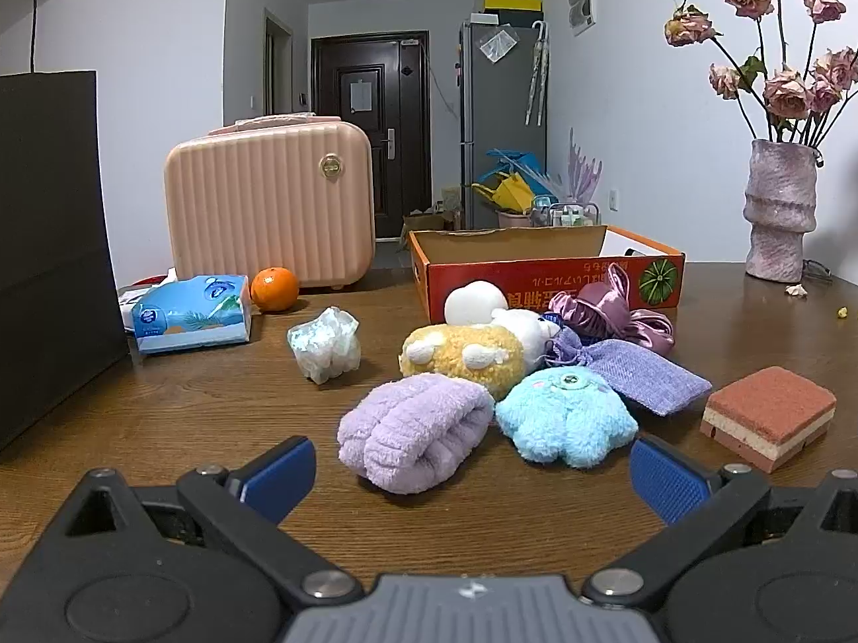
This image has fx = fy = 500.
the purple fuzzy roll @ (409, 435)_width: 7 centimetres
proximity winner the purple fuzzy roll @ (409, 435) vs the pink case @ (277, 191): the purple fuzzy roll
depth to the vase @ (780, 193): 67 centimetres
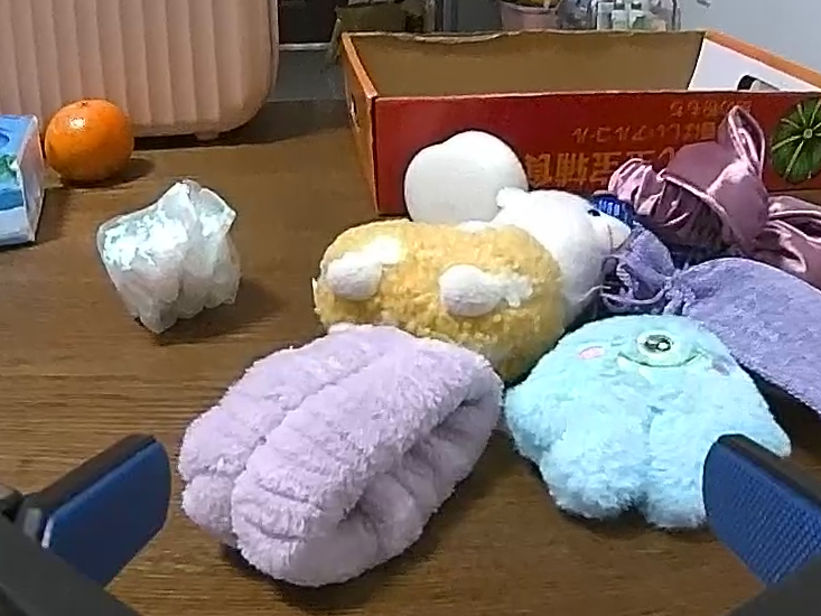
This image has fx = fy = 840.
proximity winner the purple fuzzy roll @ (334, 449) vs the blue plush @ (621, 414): the purple fuzzy roll
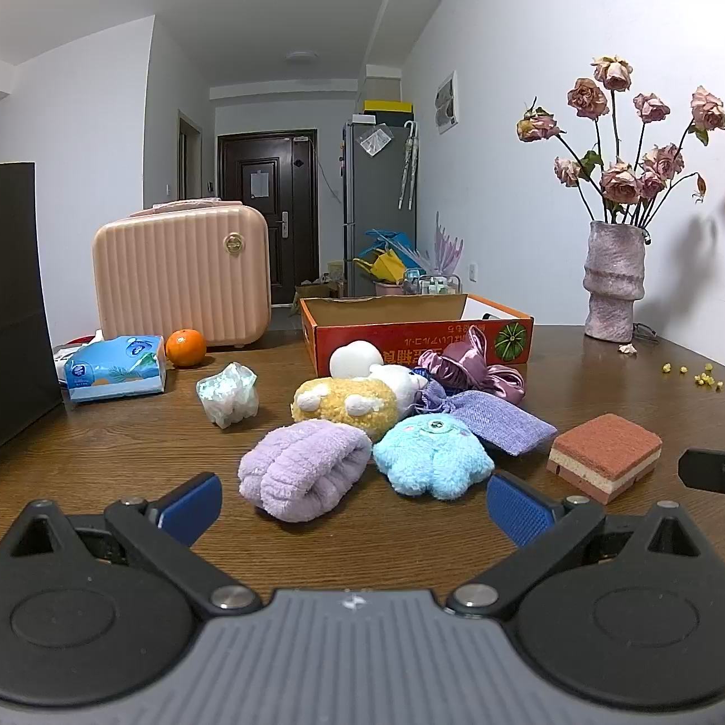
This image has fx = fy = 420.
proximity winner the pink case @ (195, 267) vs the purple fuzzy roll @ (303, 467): the purple fuzzy roll
